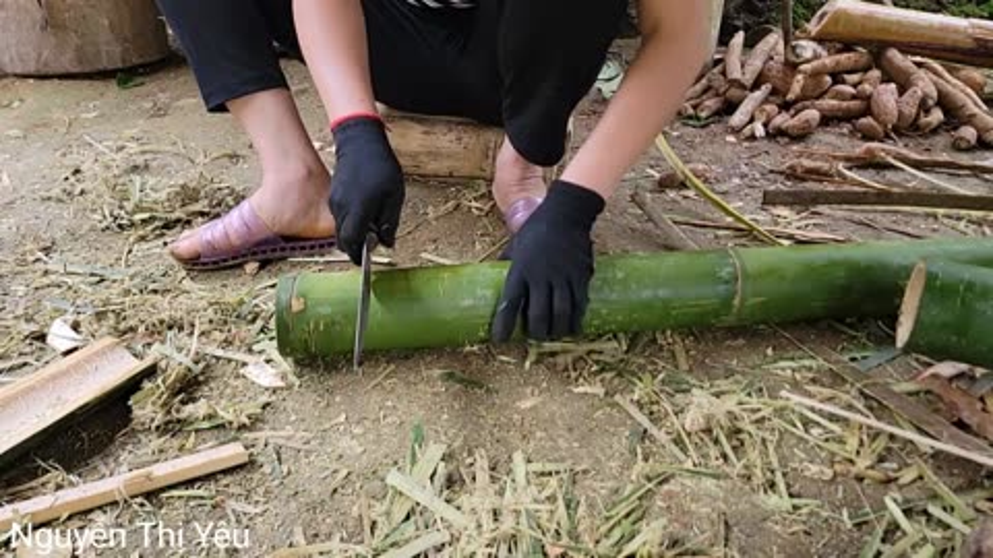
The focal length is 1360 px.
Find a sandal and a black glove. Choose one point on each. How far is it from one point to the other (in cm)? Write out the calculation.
Sandal: at (249, 242), depth ≈ 187.1 cm
Black glove: at (551, 267), depth ≈ 160.5 cm
Offset across the image ≈ 40.6 cm
Depth offset = 187.1 - 160.5 = 26.6 cm
Straight-line distance = √(offset across the image² + depth offset²) = √(40.6² + 26.6²) = 48.5 cm
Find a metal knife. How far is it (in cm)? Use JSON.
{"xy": [363, 300], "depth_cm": 158.7}
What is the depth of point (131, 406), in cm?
161.8
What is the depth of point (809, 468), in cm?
154.8
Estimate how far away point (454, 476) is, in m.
1.535
